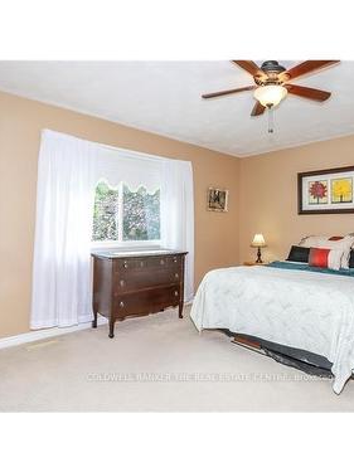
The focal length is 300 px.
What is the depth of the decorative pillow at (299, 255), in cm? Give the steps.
Endpoints: (287, 255), (308, 258)
Real size ≈ 29.5 cm
Size in pixels = √((308 − 287)² + (258 − 255)²) = 21 px
Depth = focal length × real size ÷ size in pixels = 300 × 29.5 ÷ 21 = 421.4 cm
